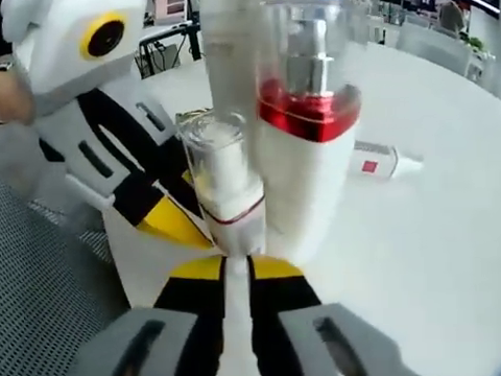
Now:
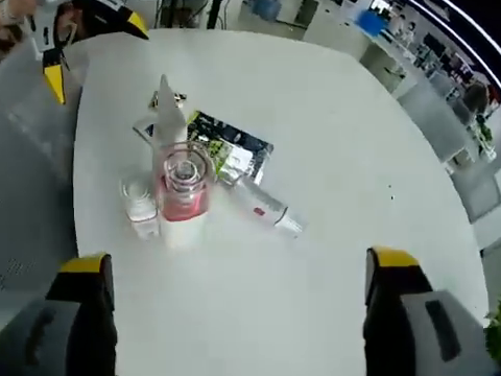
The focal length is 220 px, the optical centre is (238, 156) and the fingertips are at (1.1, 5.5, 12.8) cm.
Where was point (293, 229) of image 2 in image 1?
[413, 169]
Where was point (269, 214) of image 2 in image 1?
[382, 164]
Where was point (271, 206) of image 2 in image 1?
[380, 151]
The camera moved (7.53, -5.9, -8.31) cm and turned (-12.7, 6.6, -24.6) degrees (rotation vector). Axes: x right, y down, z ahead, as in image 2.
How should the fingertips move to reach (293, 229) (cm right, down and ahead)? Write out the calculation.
Match in image 1: (413, 169)
Lens distortion: too large to triangulate
Depth by eye ≈ 29.4 cm
Right of the camera ≈ 7.8 cm
Down from the camera ≈ 10.4 cm
From the fingertips = (right, down, depth) − fingertips = (7.8, 10.4, 29.4) − (1.1, 5.5, 12.8) = (6.7, 4.9, 16.6) cm
Between the fingers? no
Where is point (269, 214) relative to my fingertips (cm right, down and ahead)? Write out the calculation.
Match in image 1: (382, 164)
Lens distortion: too large to triangulate
Depth by eye ≈ 29.0 cm
Right of the camera ≈ 4.2 cm
Down from the camera ≈ 7.9 cm
From the fingertips = (right, down, depth) − fingertips = (4.2, 7.9, 29.0) − (1.1, 5.5, 12.8) = (3.1, 2.4, 16.2) cm
Between the fingers? no
